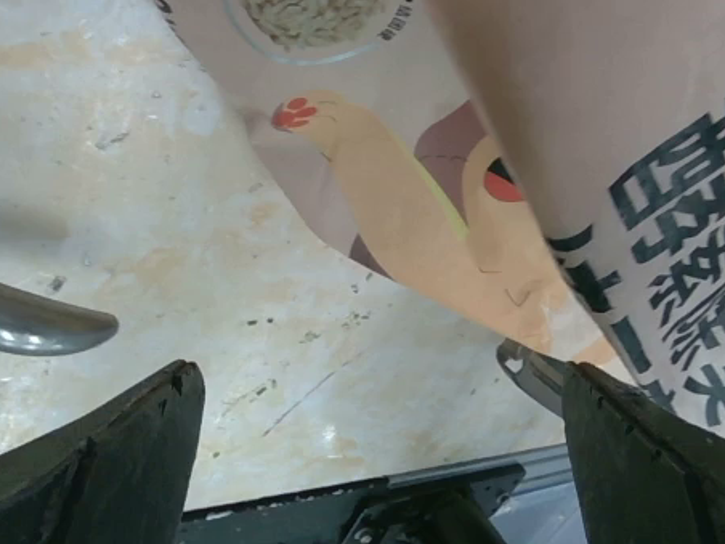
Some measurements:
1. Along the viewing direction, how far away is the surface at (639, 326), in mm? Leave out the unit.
127
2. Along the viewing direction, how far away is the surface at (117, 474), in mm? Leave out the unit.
100
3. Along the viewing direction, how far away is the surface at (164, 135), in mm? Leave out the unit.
249
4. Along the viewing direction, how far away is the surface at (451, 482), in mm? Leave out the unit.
571
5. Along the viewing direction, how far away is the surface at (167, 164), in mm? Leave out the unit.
258
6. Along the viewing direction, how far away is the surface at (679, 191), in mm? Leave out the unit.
105
